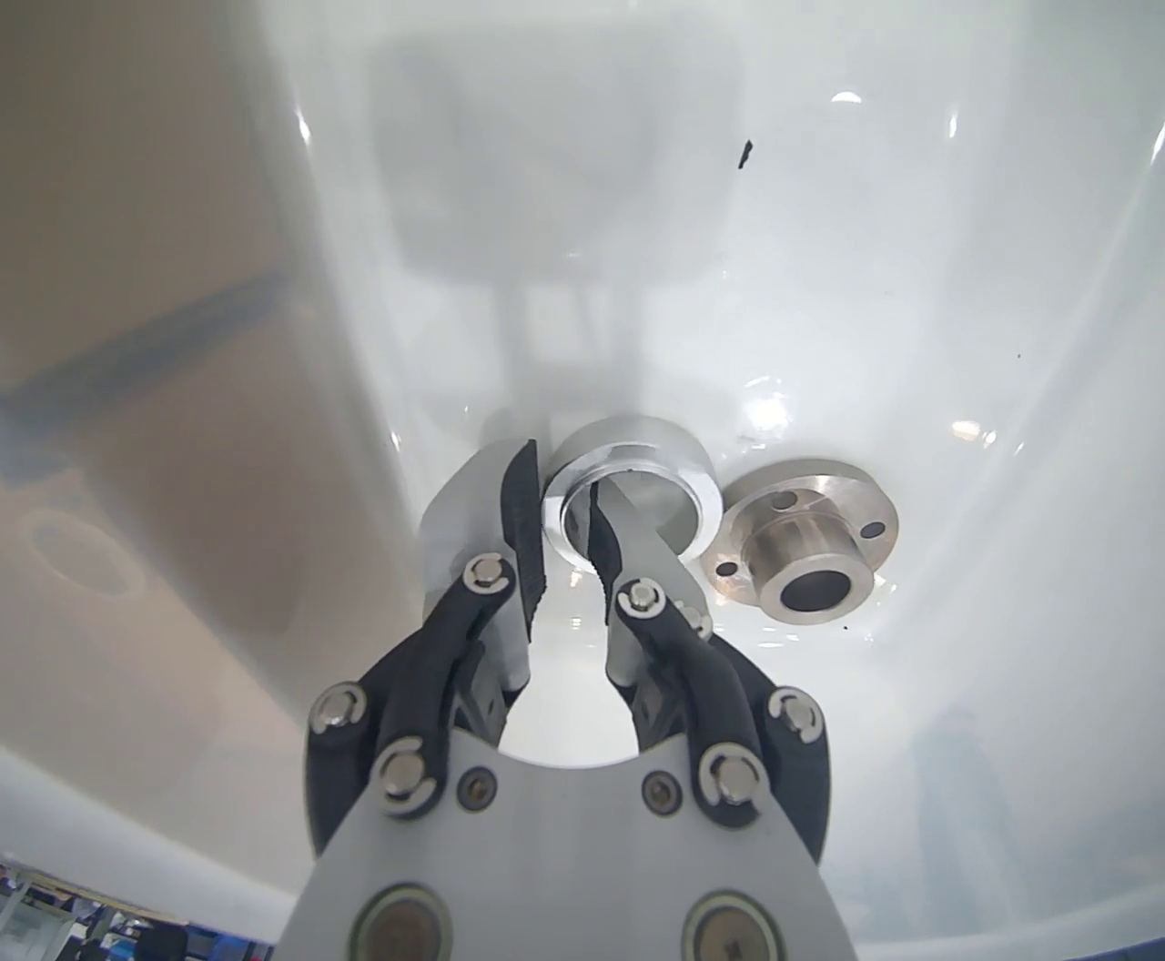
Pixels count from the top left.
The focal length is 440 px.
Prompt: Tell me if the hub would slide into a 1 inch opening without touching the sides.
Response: No

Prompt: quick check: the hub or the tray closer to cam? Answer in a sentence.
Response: The closer one is the tray.

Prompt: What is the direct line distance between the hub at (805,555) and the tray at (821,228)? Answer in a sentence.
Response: I get 2.9 inches.

